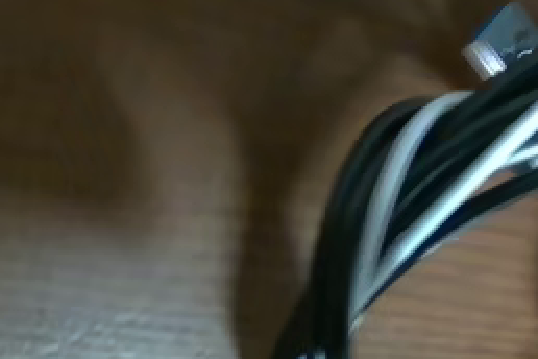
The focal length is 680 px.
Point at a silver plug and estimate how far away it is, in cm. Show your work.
Pixel: (505, 38)
Edges: (469, 63), (530, 20)
Apparent span = √((530 - 469)² + (63 - 20)²) = 75 px
Real span ≈ 1.4 cm
Depth = focal length · real span / apparent span = 680 · 1.4 / 75 = 12.7 cm
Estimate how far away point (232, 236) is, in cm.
13.9
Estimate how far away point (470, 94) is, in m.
0.112
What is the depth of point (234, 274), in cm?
14.1
